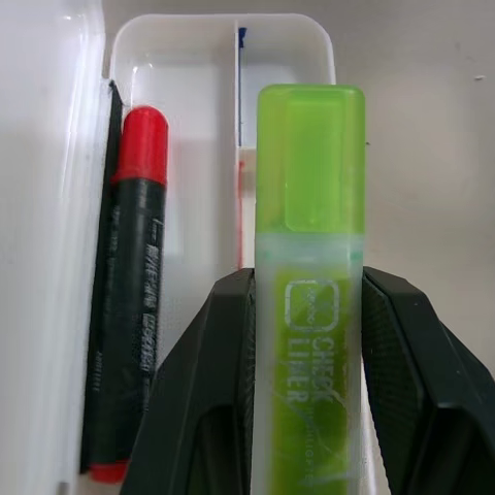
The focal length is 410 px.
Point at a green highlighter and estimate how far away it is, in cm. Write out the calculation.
Pixel: (310, 259)
Edges: (257, 289), (360, 290)
Span in pixels = sqrt((360 - 257)^2 + (290 - 289)^2) = 103 px
True span: about 2.2 cm
Distance = focal length * true span / span in pixels = 410 * 2.2 / 103 = 8.8 cm
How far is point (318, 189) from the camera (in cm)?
8.6
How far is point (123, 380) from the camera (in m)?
0.115
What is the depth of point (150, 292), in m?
0.127
